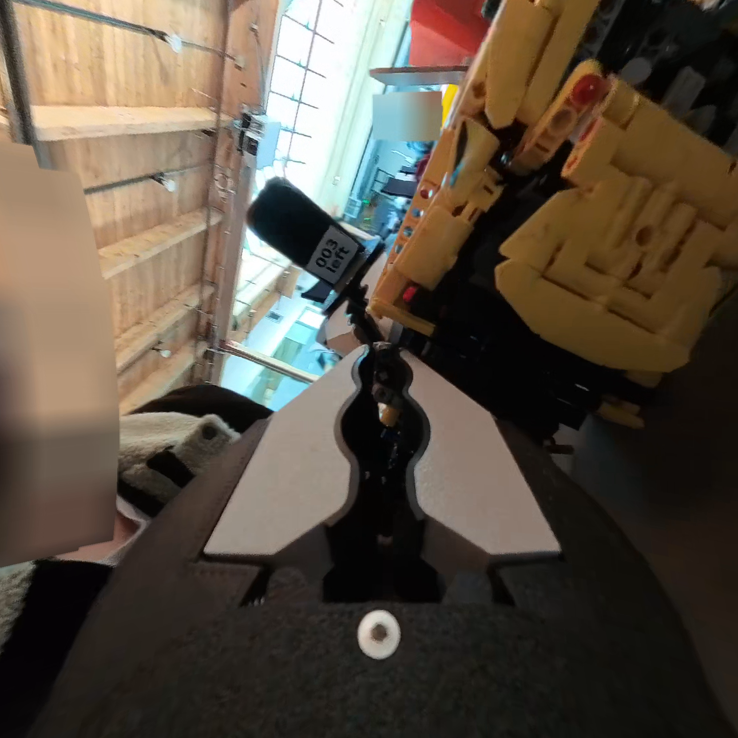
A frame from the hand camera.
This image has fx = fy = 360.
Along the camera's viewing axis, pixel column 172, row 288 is 514.8 centimetres out.
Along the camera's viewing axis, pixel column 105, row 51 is 312.3 centimetres out.
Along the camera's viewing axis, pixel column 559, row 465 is 17.6 centimetres out.
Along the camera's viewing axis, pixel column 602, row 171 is 9.7 centimetres out.
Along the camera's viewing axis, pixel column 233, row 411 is 42.9 centimetres out.
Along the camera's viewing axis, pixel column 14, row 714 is 20.7 centimetres out.
